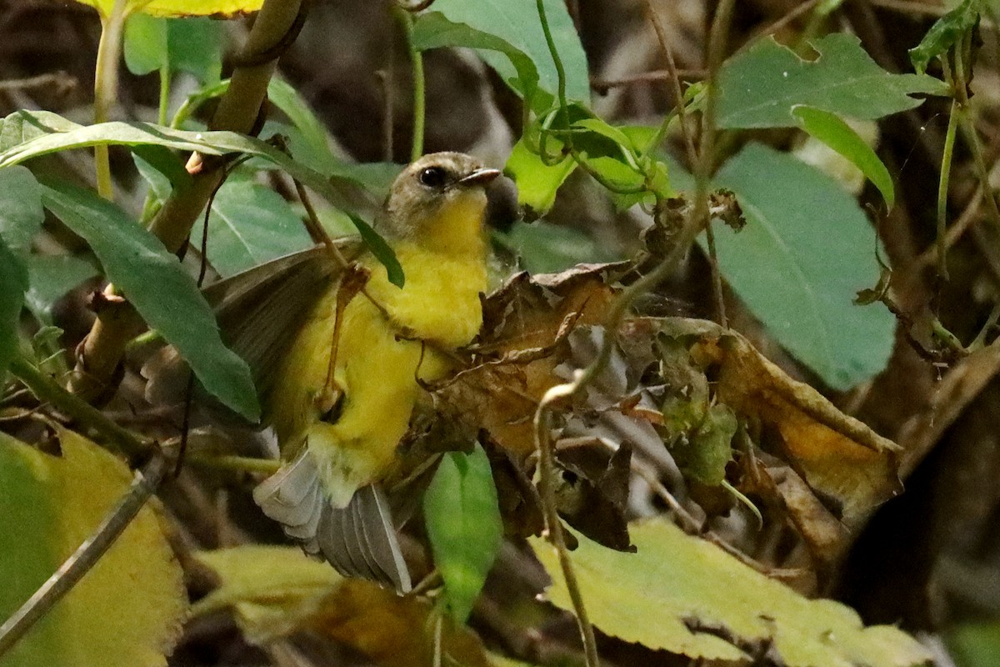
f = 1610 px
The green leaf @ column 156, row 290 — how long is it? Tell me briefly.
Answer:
Roughly 5.8 centimetres at its longest.
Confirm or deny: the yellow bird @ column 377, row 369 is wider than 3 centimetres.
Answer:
yes
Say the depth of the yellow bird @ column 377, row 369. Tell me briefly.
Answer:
Around 38.7 centimetres.
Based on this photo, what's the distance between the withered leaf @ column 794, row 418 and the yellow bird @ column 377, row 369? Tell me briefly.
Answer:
It comes to 10.7 centimetres.
